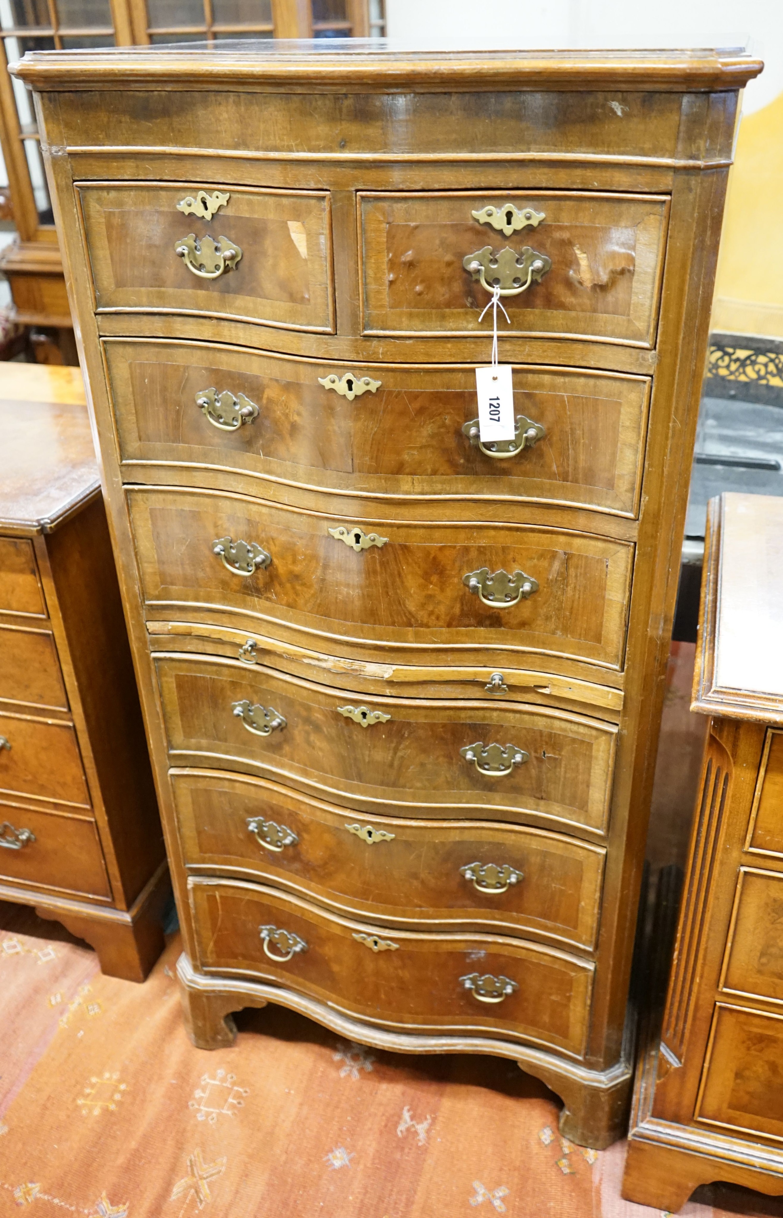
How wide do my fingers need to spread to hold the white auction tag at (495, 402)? The real-world width of the white auction tag at (495, 402) is close to 0.04 m.
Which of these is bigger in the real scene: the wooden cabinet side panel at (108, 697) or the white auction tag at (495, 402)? Comparing the wooden cabinet side panel at (108, 697) with the white auction tag at (495, 402) by longest dimension, the larger is the wooden cabinet side panel.
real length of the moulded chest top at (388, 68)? Along its longest axis, the moulded chest top at (388, 68) measures 0.72 m.
